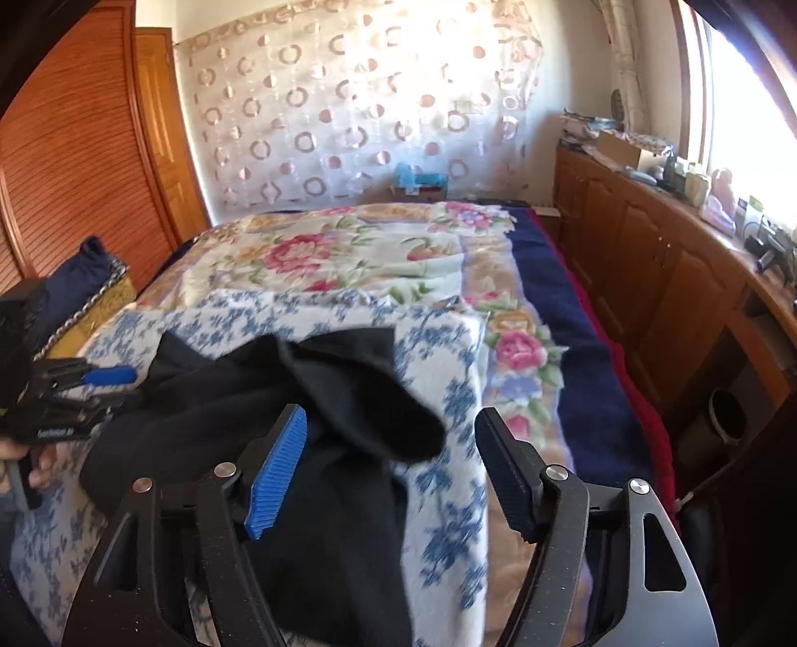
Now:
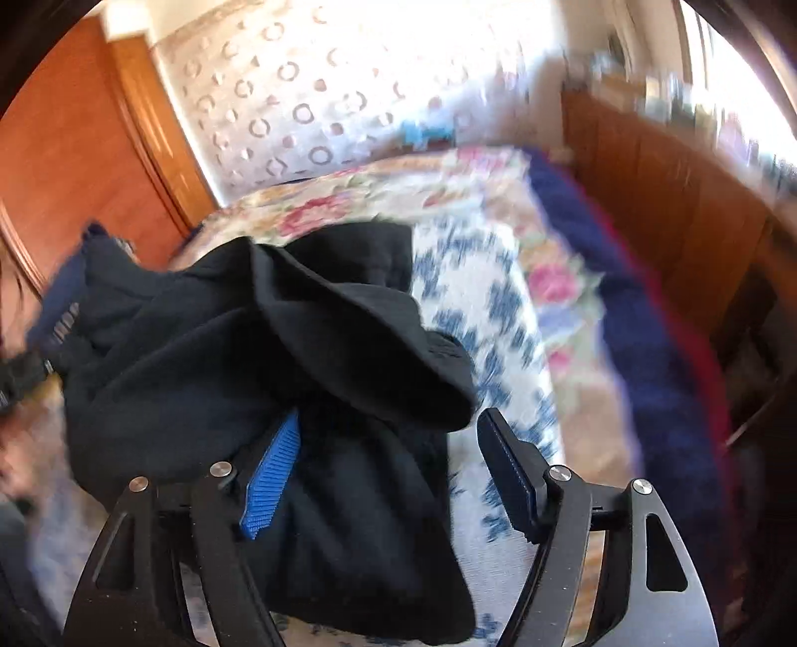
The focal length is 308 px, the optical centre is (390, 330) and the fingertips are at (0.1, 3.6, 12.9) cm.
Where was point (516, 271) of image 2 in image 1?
[475, 368]
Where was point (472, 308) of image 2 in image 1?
[432, 399]
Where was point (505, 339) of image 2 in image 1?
[455, 433]
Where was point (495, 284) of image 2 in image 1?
[454, 382]
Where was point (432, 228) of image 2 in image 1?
[408, 314]
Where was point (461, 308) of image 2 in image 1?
[424, 397]
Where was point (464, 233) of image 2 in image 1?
[435, 323]
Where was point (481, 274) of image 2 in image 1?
[444, 370]
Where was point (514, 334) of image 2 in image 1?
[462, 430]
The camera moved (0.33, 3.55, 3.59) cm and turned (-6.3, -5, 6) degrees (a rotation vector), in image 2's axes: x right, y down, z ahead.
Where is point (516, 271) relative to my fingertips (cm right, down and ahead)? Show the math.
In image 1: (475, 368)
Lens distortion: too large to triangulate
Estimated depth ≈ 18.6 cm
Right of the camera ≈ 8.2 cm
Down from the camera ≈ -3.8 cm
From the fingertips = (right, down, depth) − fingertips = (8.2, -3.8, 18.6) − (0.1, 3.6, 12.9) = (8.1, -7.4, 5.7) cm
Between the fingers? no
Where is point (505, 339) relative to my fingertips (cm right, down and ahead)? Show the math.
In image 1: (455, 433)
Lens distortion: too large to triangulate
Estimated depth ≈ 15.2 cm
Right of the camera ≈ 6.0 cm
Down from the camera ≈ 0.5 cm
From the fingertips = (right, down, depth) − fingertips = (6.0, 0.5, 15.2) − (0.1, 3.6, 12.9) = (5.9, -3.1, 2.3) cm
Between the fingers? no
